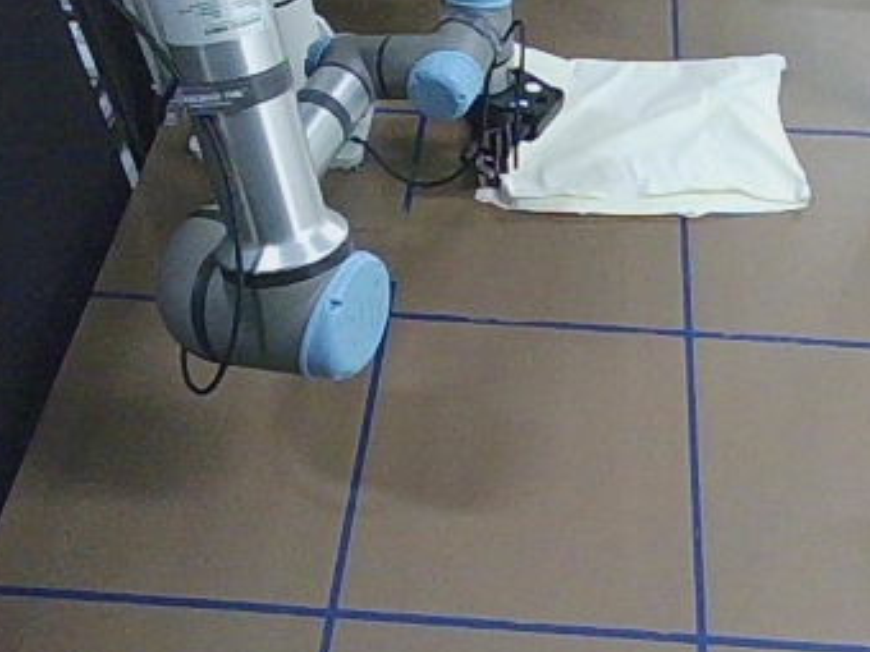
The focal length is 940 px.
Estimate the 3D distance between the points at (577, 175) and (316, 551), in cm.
66.6
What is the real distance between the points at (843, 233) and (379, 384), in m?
0.686
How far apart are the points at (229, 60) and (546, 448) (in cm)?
60.7
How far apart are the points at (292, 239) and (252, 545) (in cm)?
43.3
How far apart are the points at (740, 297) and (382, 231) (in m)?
0.506
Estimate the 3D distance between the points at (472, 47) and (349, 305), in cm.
41.8
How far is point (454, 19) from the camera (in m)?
1.097
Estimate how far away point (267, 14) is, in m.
0.702
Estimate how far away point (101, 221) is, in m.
1.356
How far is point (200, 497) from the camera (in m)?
1.097
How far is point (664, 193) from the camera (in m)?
1.366
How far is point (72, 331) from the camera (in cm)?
125.2
